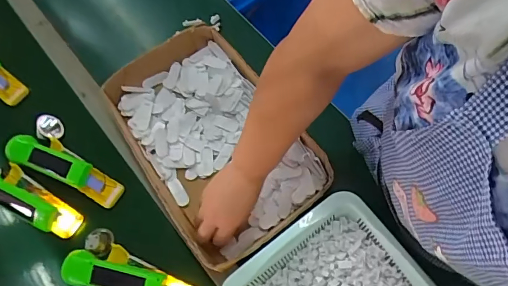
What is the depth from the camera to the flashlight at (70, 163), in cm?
68.6
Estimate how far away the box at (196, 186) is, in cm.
68.2
